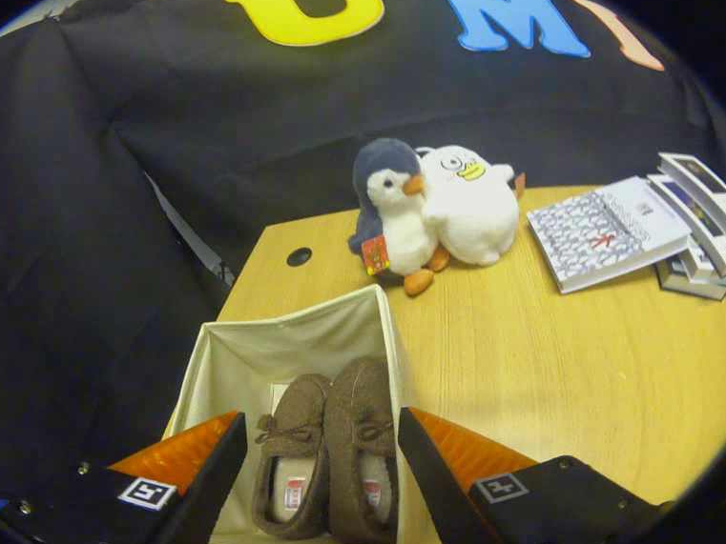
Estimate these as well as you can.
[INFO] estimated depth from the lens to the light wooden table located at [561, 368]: 307 millimetres
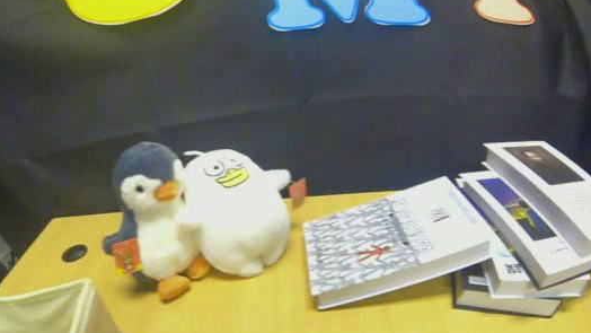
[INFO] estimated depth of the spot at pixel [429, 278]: 431 millimetres
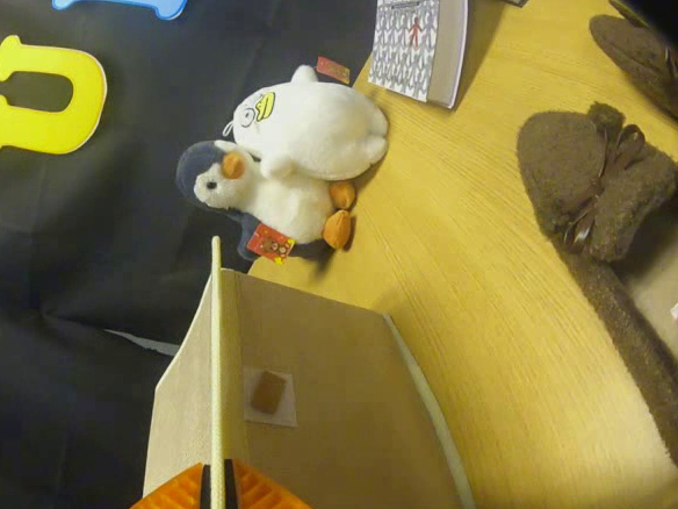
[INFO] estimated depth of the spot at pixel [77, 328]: 829 millimetres
